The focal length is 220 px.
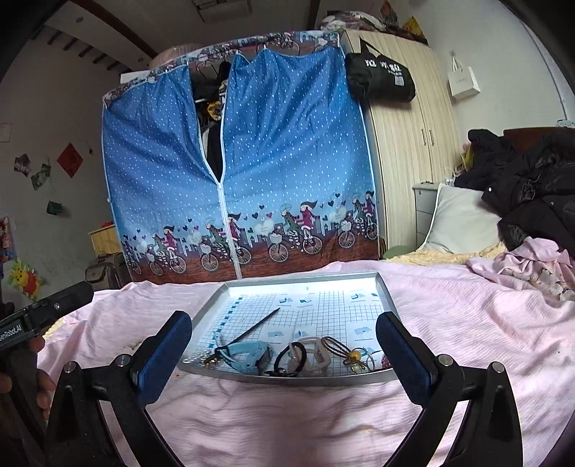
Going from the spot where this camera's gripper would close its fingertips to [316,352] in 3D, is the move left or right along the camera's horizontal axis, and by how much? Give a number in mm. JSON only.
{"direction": "right", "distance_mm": 42}

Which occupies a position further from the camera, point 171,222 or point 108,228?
point 108,228

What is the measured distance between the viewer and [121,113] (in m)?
0.882

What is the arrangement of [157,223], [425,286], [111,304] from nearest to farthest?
[425,286] < [111,304] < [157,223]

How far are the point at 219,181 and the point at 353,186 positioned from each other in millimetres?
659

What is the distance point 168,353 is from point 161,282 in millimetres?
1292

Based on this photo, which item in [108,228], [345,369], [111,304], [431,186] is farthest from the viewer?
[108,228]

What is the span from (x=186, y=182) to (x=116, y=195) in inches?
20.26

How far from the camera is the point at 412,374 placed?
0.064m

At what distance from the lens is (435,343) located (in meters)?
0.237

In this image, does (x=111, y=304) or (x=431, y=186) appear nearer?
(x=111, y=304)

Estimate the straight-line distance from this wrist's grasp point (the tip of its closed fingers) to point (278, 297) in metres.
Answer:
0.344

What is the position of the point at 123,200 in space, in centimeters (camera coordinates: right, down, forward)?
(-94.2, -29.5, 102.7)

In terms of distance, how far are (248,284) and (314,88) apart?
1.001 meters

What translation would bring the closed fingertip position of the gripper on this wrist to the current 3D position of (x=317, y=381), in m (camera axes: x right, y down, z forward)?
(0.039, 0.123, 0.104)

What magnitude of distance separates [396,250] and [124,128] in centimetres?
177.7

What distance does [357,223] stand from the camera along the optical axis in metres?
1.089

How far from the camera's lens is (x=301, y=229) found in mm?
1061

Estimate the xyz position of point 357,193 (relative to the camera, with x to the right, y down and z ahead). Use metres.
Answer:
(0.373, -0.286, 1.050)

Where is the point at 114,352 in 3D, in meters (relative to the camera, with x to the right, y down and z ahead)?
(-0.331, 0.201, 0.302)

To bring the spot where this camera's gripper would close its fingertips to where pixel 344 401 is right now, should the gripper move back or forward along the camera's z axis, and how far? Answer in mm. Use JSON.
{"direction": "forward", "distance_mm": 81}

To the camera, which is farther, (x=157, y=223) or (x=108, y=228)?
(x=108, y=228)

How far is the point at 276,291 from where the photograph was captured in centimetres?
48.3

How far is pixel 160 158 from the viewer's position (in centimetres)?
98.0

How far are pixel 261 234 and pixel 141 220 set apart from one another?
2.291 feet

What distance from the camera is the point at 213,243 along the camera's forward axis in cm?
108.2

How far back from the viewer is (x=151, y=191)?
1.010 m
